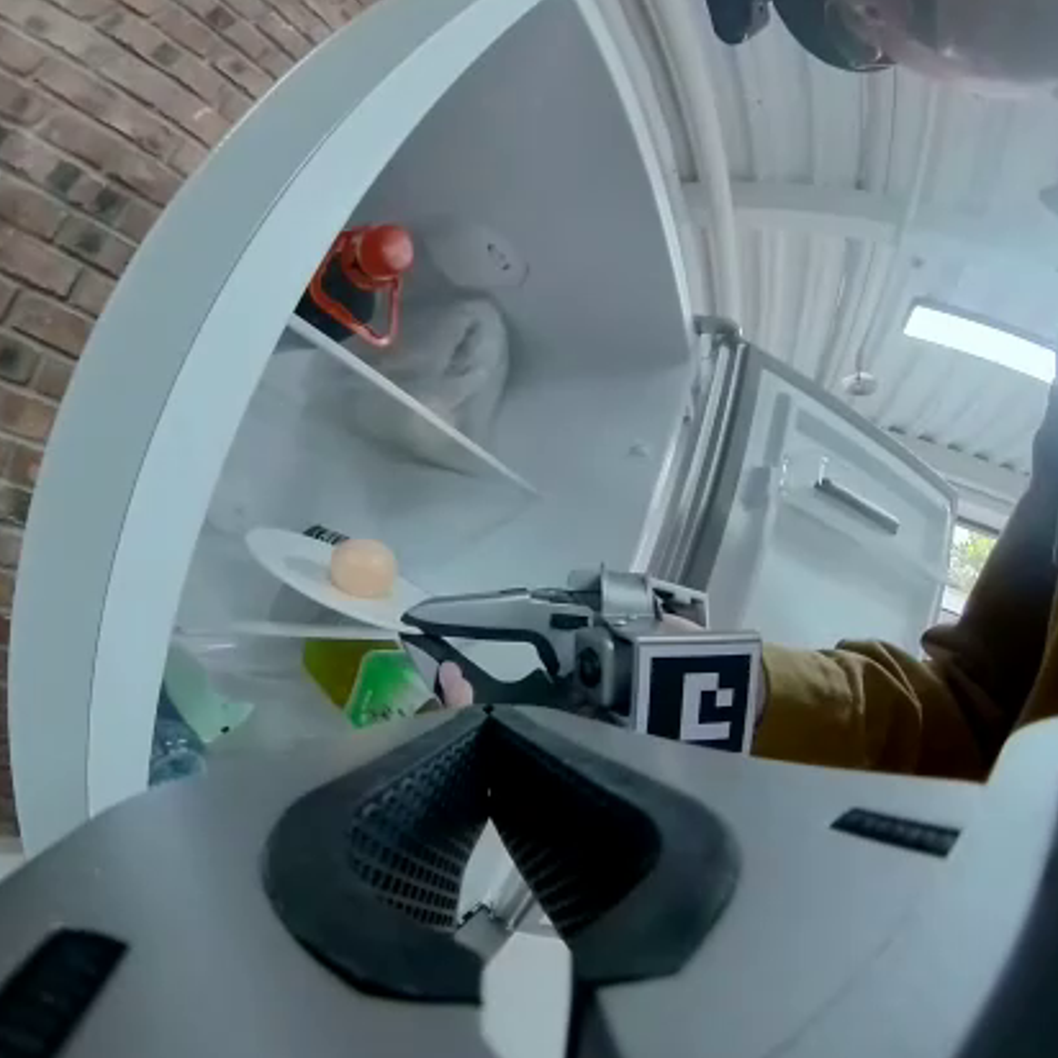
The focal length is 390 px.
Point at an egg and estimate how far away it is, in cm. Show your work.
Location: (365, 563)
Edge pixels: (329, 570), (396, 570)
Size in the image = 396 - 329 = 67 px
Real size ~ 4.6 cm
Depth = focal length * real size / size in the image = 390 * 4.6 / 67 = 26.8 cm
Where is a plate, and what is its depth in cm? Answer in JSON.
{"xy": [294, 563], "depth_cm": 24.5}
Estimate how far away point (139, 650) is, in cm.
7.4
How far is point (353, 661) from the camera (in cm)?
47.6
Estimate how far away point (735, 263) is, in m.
1.341
